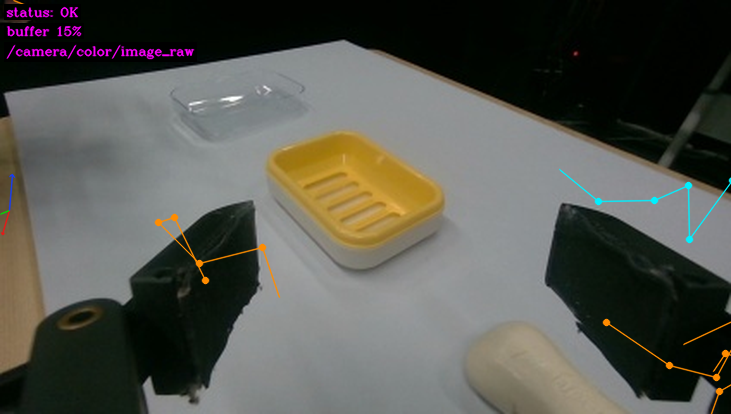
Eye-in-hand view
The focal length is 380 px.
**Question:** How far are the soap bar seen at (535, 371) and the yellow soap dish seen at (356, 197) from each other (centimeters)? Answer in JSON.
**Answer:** {"value_cm": 18.0}

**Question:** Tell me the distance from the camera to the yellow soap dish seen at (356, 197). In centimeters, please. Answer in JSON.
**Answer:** {"value_cm": 30.7}

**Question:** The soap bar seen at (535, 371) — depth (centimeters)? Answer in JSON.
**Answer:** {"value_cm": 17.5}

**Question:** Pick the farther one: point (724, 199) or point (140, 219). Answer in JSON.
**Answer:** {"value": "point (724, 199)"}

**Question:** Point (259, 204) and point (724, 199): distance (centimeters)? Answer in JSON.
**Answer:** {"value_cm": 43.1}

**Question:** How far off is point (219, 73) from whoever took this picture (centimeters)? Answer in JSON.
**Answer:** {"value_cm": 54.0}

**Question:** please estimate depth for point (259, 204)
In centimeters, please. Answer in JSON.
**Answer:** {"value_cm": 31.1}

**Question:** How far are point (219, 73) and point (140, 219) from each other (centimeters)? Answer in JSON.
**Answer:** {"value_cm": 32.6}

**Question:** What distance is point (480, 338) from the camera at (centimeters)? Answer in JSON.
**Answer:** {"value_cm": 20.2}

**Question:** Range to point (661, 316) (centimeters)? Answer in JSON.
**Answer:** {"value_cm": 6.1}

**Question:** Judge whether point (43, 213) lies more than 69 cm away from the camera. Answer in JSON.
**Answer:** {"value": false}

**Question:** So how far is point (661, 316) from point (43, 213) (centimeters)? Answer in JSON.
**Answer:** {"value_cm": 37.5}

